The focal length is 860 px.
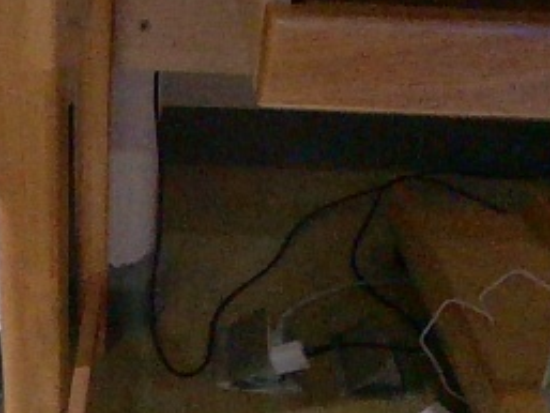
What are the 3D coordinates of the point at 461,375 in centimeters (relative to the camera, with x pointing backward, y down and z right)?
(-111.1, 20.8, 22.5)

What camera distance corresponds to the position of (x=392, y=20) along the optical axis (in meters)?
0.389

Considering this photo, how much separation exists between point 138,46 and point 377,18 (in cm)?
55.9

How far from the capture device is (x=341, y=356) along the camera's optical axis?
3.905 feet

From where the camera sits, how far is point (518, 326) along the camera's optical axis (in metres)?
1.154

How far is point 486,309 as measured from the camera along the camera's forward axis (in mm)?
1179

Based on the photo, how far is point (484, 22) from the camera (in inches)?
15.52

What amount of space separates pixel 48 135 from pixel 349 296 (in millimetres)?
926

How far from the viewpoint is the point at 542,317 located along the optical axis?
1.179 metres

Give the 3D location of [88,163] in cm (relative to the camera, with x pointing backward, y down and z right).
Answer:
(-95.5, -4.9, -21.2)

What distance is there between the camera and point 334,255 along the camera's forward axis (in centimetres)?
139.3

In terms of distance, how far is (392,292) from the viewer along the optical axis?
1328mm

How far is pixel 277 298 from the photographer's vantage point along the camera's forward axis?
1.283m

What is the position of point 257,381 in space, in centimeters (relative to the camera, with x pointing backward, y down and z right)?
(-112.8, 22.8, -2.5)
